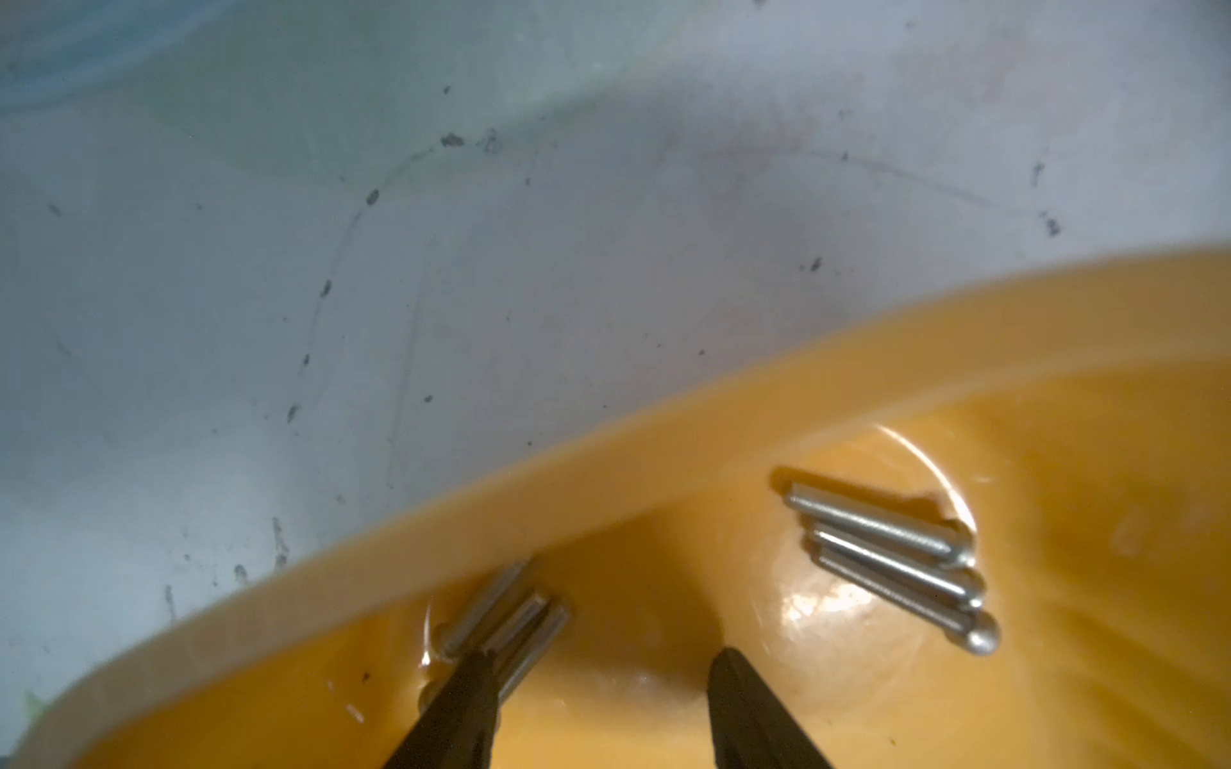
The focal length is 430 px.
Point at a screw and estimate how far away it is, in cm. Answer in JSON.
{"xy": [946, 540], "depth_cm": 8.7}
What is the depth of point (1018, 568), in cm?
8.8
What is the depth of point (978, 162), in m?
0.076
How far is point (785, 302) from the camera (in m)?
0.085
